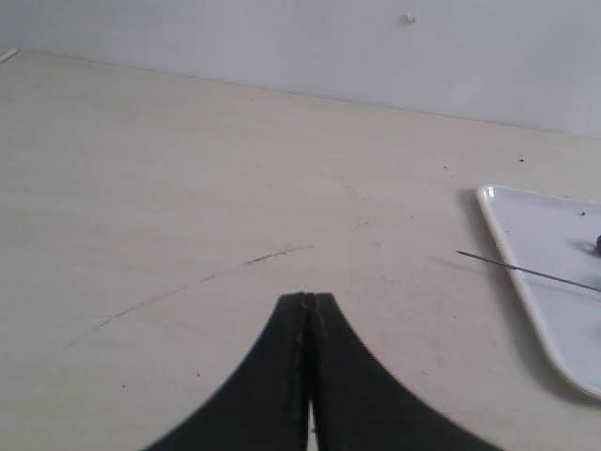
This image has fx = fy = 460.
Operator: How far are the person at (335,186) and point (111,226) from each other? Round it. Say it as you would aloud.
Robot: no person in this image
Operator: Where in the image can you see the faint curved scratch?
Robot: (272,254)
